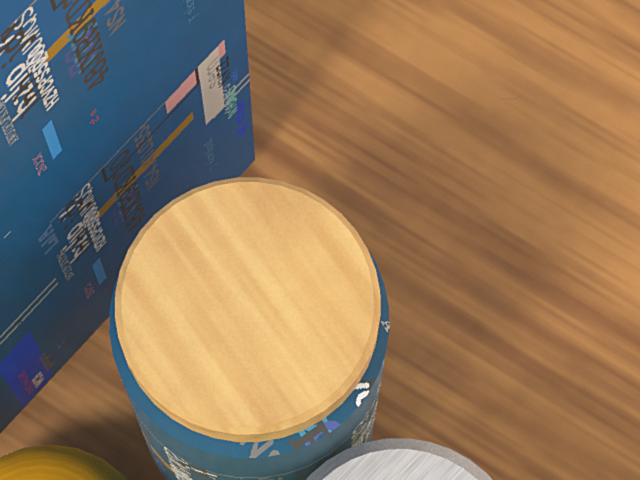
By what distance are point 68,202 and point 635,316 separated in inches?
9.06

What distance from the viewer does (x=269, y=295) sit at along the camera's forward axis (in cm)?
55.8

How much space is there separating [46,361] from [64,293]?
0.047m

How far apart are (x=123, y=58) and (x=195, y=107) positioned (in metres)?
0.086

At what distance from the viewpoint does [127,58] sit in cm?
54.1

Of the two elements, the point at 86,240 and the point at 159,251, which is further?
the point at 86,240

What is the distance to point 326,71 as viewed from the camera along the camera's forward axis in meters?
0.739

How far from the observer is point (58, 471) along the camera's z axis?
0.637 metres

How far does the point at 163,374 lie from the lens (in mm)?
551

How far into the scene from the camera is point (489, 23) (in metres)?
0.745

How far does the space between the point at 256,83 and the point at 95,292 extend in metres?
0.112

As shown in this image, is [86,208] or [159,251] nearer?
[159,251]

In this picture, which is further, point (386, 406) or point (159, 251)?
point (386, 406)

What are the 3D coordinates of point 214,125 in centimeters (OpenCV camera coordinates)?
(-3.5, -3.8, 65.4)

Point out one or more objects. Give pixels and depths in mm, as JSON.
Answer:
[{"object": "jar", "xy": [249, 332], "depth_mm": 554}]

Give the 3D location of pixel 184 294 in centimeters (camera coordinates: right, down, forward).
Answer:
(-3.8, 1.5, 55.7)

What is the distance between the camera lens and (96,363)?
70.6 centimetres

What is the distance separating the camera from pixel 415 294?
2.344 feet
